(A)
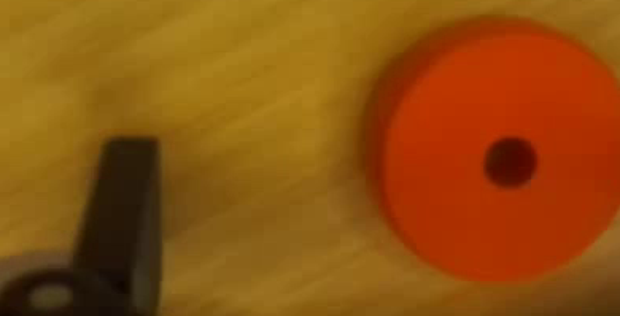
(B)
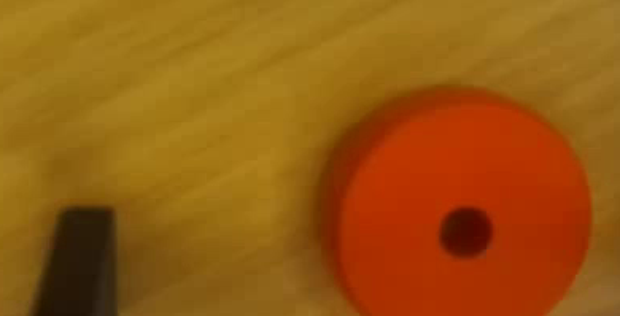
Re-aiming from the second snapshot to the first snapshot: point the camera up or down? down
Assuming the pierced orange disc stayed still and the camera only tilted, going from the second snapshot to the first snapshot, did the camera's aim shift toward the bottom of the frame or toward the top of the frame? toward the bottom of the frame
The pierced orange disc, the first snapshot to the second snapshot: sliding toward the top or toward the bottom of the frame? toward the bottom
